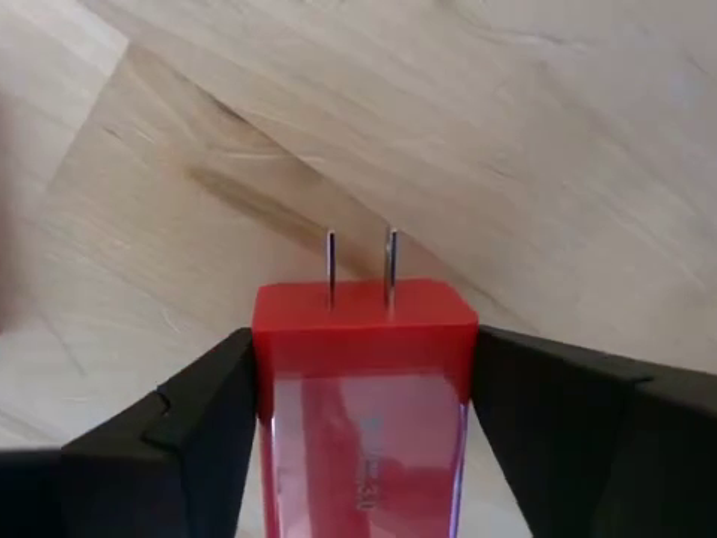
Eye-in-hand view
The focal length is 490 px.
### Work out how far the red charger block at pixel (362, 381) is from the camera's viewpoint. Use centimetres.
9.8 centimetres

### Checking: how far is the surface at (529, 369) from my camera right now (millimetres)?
80 millimetres

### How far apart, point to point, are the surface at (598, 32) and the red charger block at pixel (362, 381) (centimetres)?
9.1 centimetres

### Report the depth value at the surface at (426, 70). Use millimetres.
107 millimetres

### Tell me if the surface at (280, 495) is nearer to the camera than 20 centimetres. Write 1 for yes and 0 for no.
1

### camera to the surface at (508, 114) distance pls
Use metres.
0.112 metres

